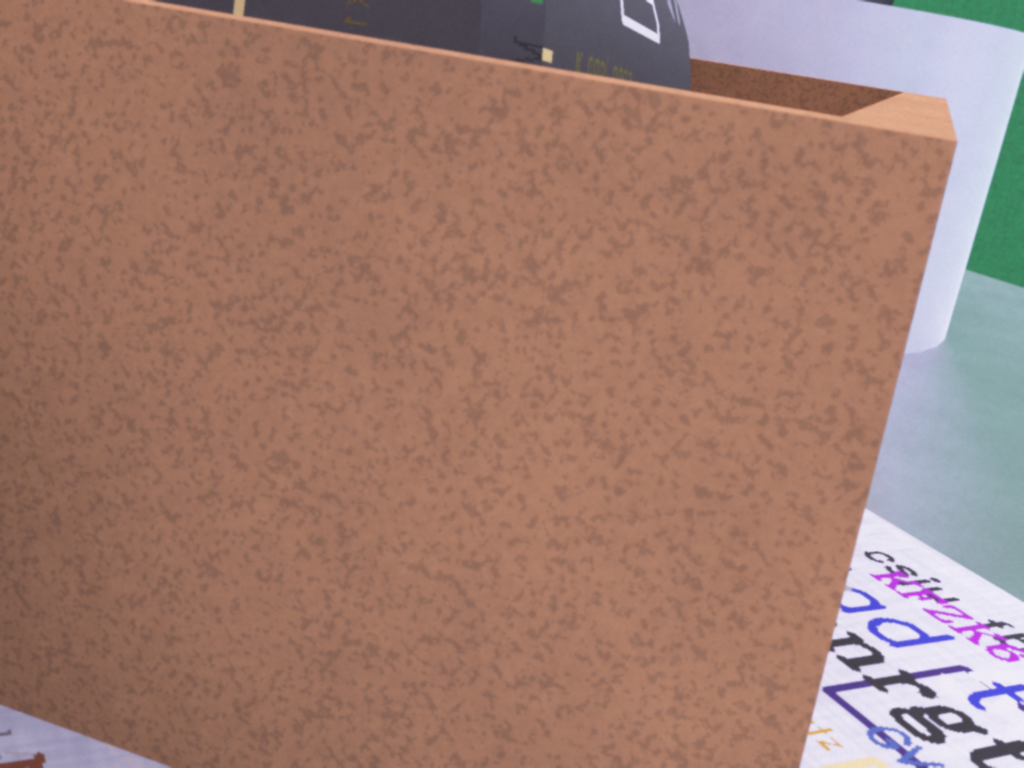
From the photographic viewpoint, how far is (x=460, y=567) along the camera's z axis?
0.109 m

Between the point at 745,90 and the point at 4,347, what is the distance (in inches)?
7.77

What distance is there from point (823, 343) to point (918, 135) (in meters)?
0.017

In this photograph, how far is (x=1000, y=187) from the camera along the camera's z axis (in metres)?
2.953

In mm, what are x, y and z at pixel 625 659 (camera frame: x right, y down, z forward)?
(10, 24, 106)

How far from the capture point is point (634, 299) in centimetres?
9.8

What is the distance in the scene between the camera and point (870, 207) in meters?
0.091

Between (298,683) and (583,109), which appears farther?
(298,683)

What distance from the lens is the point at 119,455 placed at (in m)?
0.119

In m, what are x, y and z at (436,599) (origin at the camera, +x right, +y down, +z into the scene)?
(-0.007, 0.020, 0.111)

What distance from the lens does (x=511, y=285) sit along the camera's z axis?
0.333 ft

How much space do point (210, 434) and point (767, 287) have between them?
0.176 feet

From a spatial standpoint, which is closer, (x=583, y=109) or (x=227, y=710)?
(x=583, y=109)

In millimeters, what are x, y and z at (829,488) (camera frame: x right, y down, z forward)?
(25, 8, 97)

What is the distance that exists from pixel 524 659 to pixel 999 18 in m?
3.129

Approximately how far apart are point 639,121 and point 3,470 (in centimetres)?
7.4

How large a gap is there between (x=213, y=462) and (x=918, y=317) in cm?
28.8

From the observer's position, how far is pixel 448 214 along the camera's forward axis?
10.2 cm

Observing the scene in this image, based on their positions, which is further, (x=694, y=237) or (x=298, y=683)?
(x=298, y=683)

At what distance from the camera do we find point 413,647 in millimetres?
113

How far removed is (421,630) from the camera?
112 millimetres
